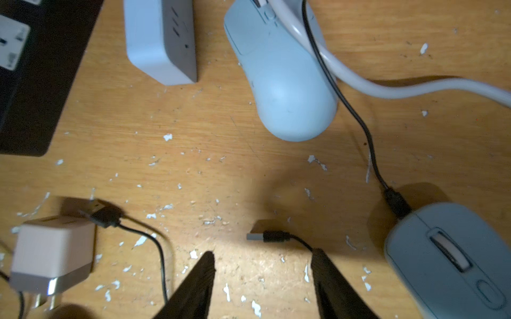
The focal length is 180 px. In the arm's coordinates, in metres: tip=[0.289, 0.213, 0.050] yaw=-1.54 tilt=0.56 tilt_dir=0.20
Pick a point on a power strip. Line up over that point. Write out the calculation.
Power strip: at (158, 21)
Where the gripper would land: (270, 237)
Gap right in the image: about -0.065 m
Gap up in the image: about 0.127 m
Image right, in the arm's axes = (cos(yaw), sin(yaw)) = (cos(-1.54), sin(-1.54)) = (0.031, -1.000)
Image up, in the arm's axes = (-sin(yaw), cos(yaw)) = (1.000, 0.031)
Move = gap right * image right + gap up * image up = -0.065 * (0.031, -1.000) + 0.127 * (1.000, 0.031) = (0.125, 0.069) m
Goal = tip + move = (0.289, 0.213) + (0.125, 0.069) = (0.414, 0.282) m
Length of the move = sqrt(0.125^2 + 0.069^2) = 0.143 m
Lined up to begin with (within 0.02 m)? 0.143 >= 0.02, so no
